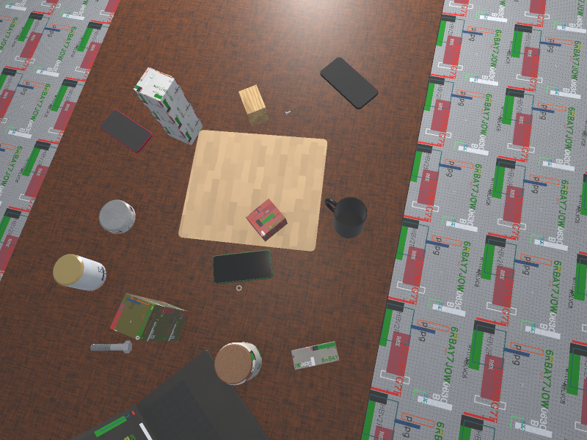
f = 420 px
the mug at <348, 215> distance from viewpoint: 105 centimetres
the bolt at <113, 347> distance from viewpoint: 99 centimetres
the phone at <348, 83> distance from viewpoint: 115 centimetres
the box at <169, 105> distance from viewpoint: 97 centimetres
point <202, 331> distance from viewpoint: 101 centimetres
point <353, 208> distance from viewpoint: 104 centimetres
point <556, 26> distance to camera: 201 centimetres
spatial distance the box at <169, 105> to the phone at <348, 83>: 49 centimetres
